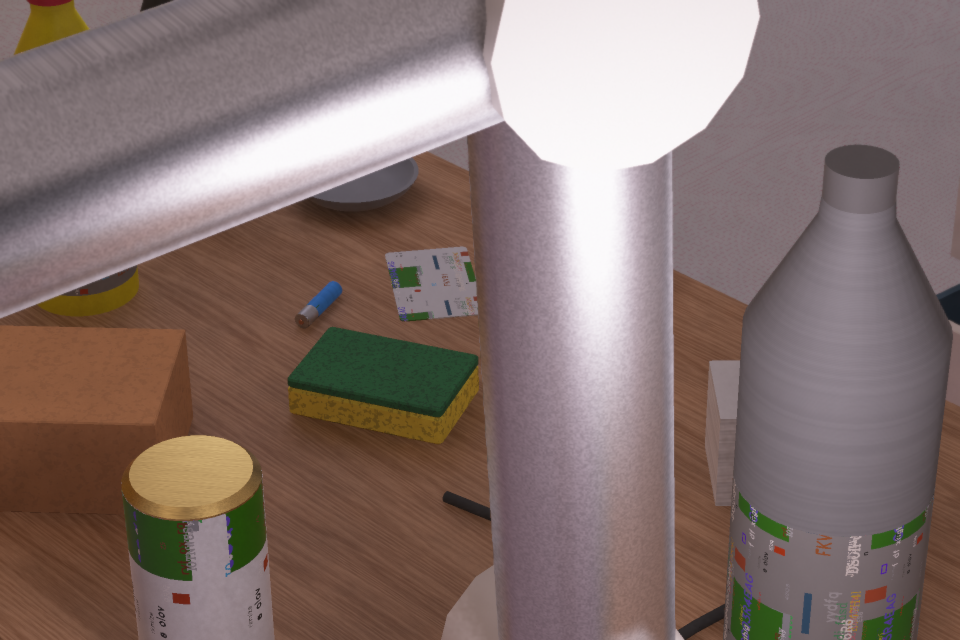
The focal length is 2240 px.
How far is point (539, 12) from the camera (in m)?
0.681
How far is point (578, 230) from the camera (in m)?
0.747
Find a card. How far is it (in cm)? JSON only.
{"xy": [433, 283], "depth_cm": 143.2}
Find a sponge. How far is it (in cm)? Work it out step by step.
Pixel: (384, 385)
Edges: (296, 367), (469, 402)
Apparent span = sqrt((469 - 296)**2 + (402 - 367)**2) = 177 px
True span ~ 10.3 cm
Distance = focal length * true span / apparent span = 2240 * 10.3 / 177 = 130.4 cm
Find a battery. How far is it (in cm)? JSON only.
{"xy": [318, 304], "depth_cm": 139.5}
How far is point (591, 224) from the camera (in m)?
0.747
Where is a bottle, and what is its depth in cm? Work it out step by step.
Pixel: (838, 424)
Edges: (738, 388), (944, 401)
Apparent span = sqrt((944 - 738)**2 + (401 - 388)**2) = 206 px
True span ~ 8.6 cm
Distance = focal length * true span / apparent span = 2240 * 8.6 / 206 = 93.5 cm
